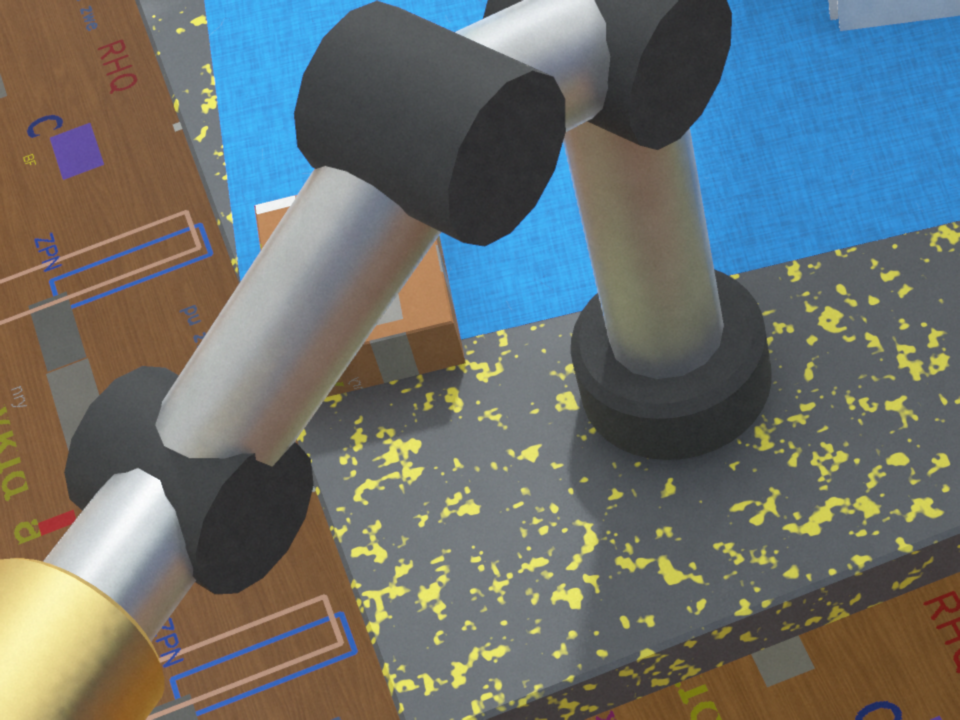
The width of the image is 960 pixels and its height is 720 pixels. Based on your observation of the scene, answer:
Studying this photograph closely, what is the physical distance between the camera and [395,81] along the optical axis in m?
0.76

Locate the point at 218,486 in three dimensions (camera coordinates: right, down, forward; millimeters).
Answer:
(-84, 41, 827)

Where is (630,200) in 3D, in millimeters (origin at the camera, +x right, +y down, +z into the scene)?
(52, -55, 880)

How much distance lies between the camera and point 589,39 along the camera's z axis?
809 millimetres

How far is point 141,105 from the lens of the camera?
202.1 centimetres

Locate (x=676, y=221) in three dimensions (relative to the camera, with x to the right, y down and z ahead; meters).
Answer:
(0.069, -0.048, 0.895)

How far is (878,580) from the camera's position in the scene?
945 mm

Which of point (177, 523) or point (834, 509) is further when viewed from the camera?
point (834, 509)

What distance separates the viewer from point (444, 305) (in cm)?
101.0

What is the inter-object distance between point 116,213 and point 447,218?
1.23 meters

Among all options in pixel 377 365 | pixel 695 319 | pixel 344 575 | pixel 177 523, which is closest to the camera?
pixel 177 523

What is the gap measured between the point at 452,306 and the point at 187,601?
2.442 ft

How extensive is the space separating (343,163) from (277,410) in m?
0.09

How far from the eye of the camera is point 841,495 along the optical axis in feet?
3.14

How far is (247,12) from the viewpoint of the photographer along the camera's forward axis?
1172mm

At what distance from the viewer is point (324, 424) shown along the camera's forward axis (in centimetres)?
102.1

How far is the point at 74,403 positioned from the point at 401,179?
112.1 centimetres

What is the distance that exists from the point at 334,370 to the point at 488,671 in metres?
0.17

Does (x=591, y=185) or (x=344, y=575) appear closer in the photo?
(x=591, y=185)

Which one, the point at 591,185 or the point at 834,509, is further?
the point at 834,509

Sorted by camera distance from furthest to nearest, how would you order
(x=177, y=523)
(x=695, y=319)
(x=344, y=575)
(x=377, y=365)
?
(x=344, y=575) > (x=377, y=365) > (x=695, y=319) > (x=177, y=523)

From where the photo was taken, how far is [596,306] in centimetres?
98.7

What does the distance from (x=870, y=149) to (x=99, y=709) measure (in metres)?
0.43
